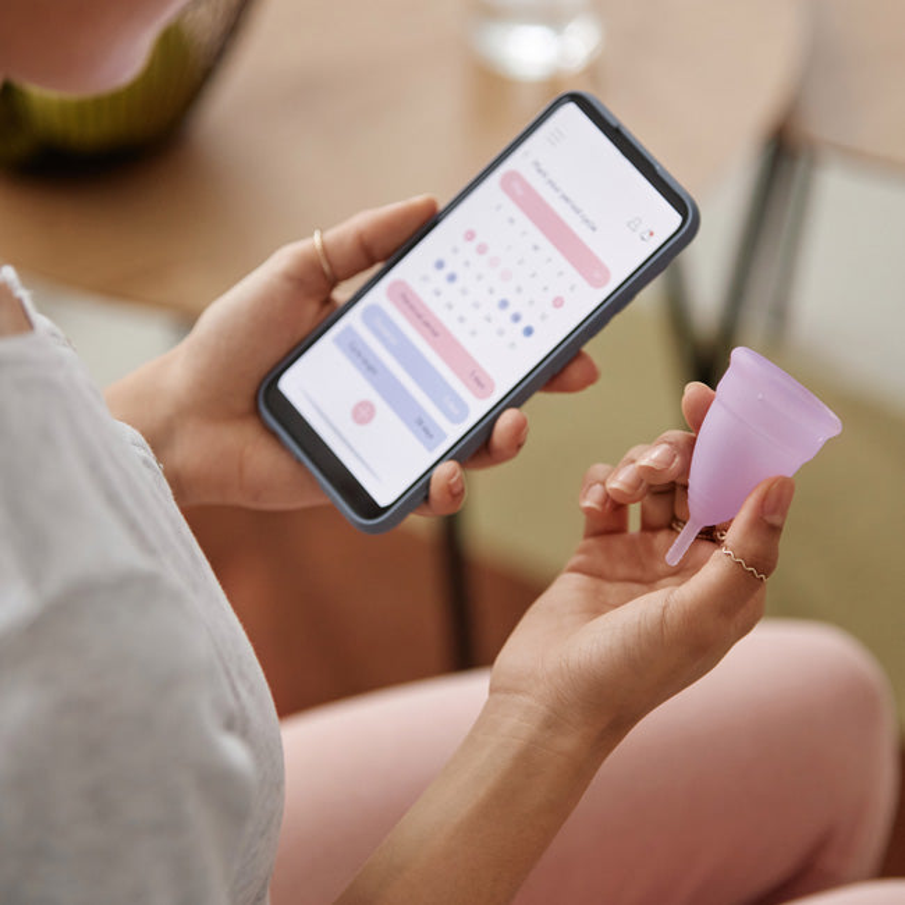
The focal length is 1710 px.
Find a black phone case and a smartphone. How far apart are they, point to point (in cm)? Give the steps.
Black phone case: pixel (546, 364), depth: about 56.8 cm
Smartphone: pixel (476, 309), depth: about 58.0 cm
Offset across the image: about 3.0 cm
Depth offset = 58.0 - 56.8 = 1.2 cm
Distance = sqrt(offset across the image^2 + depth offset^2) = sqrt(3.0^2 + 1.2^2) = 3.2 cm
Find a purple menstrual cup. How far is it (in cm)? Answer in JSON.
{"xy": [749, 439], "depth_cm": 46.7}
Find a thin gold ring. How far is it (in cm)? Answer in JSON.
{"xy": [323, 258], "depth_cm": 61.1}
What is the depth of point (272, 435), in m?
0.62
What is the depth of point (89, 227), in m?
0.69
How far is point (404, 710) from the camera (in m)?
0.60
